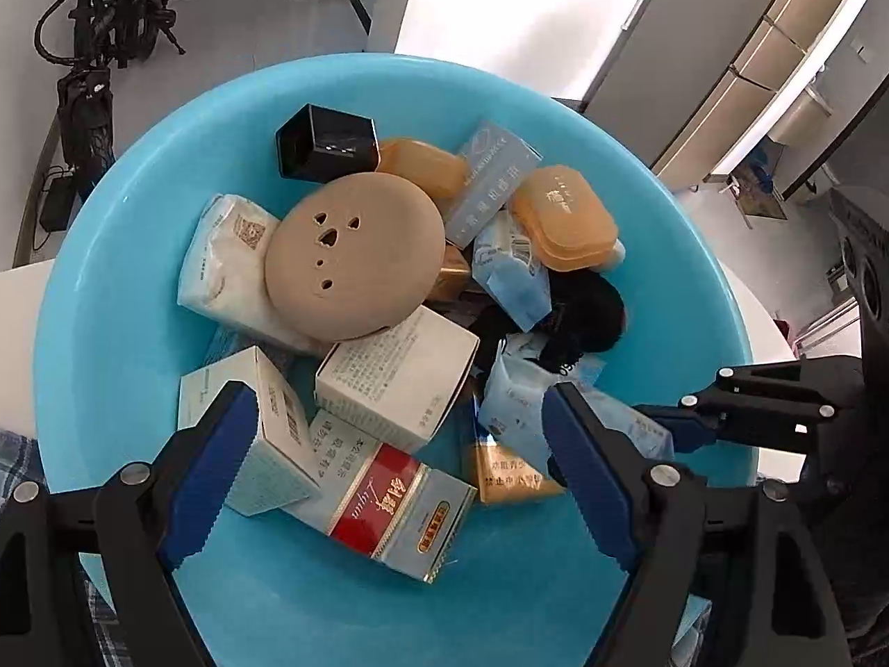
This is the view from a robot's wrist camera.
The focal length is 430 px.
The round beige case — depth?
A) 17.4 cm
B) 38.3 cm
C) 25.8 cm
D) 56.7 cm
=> A
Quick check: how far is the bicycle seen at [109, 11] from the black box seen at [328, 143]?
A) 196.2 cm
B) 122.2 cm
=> B
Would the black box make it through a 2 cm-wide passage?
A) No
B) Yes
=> A
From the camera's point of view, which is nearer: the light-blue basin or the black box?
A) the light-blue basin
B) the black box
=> A
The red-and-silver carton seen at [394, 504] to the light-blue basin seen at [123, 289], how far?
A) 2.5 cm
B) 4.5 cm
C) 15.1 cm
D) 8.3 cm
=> C
